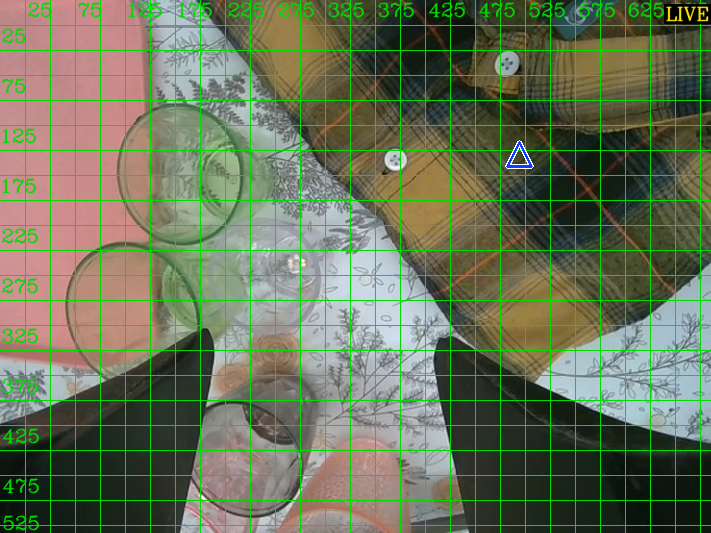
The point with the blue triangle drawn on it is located 0.168 m from the end effector's fingertips.
